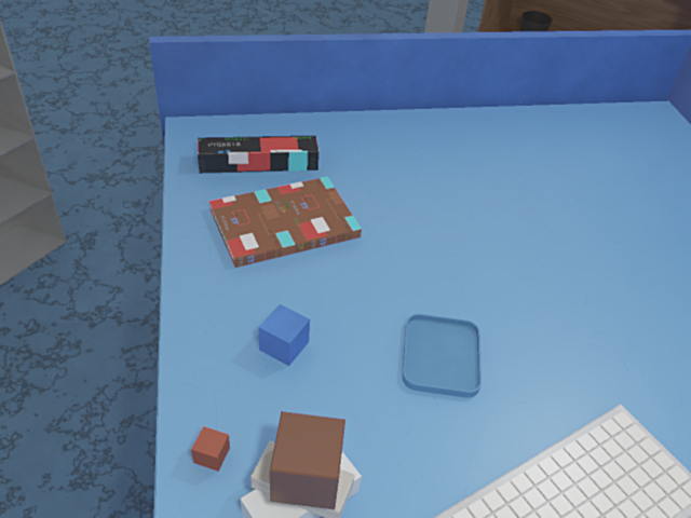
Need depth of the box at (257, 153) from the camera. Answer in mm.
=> around 1026 mm
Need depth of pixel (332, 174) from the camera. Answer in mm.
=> around 1060 mm
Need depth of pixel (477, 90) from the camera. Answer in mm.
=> around 1218 mm
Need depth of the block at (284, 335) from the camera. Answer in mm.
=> around 770 mm
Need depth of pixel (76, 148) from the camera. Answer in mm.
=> around 2354 mm
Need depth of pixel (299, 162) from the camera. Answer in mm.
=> around 1048 mm
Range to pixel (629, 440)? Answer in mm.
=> around 733 mm
